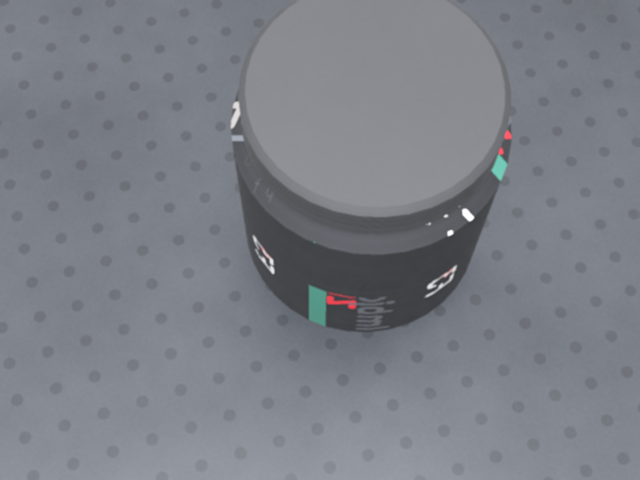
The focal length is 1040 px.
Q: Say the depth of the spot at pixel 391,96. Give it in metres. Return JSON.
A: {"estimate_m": 0.279}
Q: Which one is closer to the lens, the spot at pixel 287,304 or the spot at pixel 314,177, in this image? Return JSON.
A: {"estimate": "spot at pixel 314,177"}
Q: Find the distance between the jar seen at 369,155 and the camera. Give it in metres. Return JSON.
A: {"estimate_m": 0.273}
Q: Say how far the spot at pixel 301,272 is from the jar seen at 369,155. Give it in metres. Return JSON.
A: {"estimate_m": 0.054}
